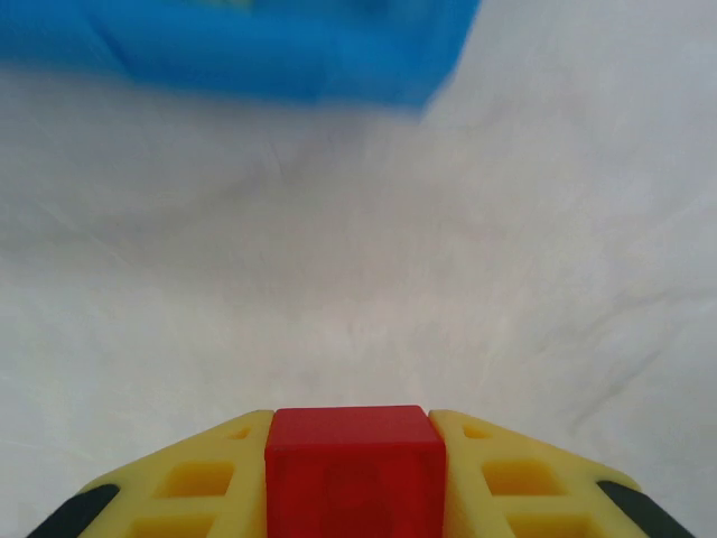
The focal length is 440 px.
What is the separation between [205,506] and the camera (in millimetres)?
58

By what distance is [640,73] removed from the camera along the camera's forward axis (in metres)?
0.234

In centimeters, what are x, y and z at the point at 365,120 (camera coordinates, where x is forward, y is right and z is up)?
(20.0, 0.6, 6.8)

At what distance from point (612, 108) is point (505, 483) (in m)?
0.227

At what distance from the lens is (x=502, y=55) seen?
0.218m

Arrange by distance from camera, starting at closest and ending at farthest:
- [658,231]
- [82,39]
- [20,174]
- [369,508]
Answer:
[369,508], [82,39], [20,174], [658,231]

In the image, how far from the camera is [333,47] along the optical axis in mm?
140

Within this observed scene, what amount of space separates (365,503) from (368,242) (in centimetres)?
13.5

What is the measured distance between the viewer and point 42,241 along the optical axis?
16.9cm

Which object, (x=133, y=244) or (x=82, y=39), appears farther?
(x=133, y=244)

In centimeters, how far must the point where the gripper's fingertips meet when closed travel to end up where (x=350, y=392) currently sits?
9.5

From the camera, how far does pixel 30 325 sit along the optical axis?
165 mm

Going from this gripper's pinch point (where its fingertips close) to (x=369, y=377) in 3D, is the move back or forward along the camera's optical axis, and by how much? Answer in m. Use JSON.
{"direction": "forward", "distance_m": 0.096}

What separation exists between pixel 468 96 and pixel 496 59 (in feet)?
0.086

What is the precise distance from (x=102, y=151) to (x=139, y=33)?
0.206ft

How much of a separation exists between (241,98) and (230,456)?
0.530 feet

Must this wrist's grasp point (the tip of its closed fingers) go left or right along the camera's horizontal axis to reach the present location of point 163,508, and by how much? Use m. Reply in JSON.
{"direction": "left", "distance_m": 0.026}

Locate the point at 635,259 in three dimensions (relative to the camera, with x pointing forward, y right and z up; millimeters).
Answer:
(221, 144, 6)

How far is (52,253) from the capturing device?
0.555ft

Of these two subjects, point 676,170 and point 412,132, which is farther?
point 676,170

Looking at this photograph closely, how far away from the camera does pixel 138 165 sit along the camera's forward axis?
17.9 cm

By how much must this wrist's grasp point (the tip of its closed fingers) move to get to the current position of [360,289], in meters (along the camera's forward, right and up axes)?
(0.099, 0.003, 0.027)

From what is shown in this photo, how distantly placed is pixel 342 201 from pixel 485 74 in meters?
0.098

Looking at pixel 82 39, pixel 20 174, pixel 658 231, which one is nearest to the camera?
pixel 82 39

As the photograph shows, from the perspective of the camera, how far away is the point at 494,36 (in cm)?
21.8

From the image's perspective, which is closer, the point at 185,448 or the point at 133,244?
the point at 185,448

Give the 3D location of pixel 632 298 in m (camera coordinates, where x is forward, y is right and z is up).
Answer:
(0.218, 0.140, -0.014)
